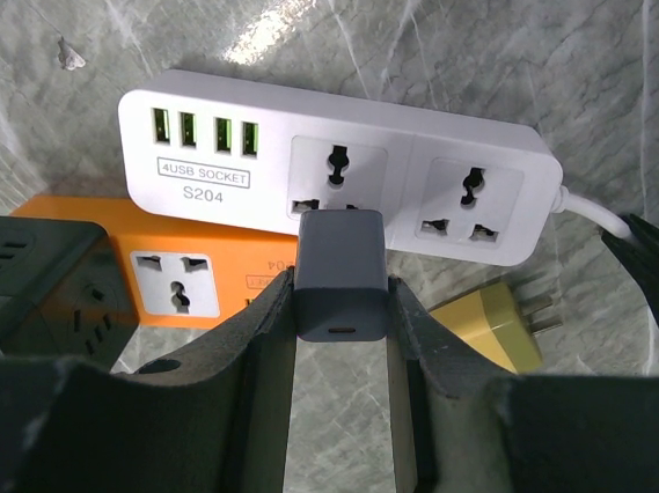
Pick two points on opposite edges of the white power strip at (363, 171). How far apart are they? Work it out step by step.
True size ≈ 15.7 cm
Opposite edges: (122, 135), (552, 200)
Size in the image = √((552 - 122)² + (200 - 135)²) = 435 px
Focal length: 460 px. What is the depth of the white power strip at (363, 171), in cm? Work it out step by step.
Distance = focal length · true size / size in the image = 460 · 15.7 / 435 = 16.6 cm
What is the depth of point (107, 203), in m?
0.201
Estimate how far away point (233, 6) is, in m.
0.165
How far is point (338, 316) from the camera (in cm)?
13.4
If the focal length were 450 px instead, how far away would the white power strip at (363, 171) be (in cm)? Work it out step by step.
Distance = focal length · true size / size in the image = 450 · 15.7 / 435 = 16.2 cm
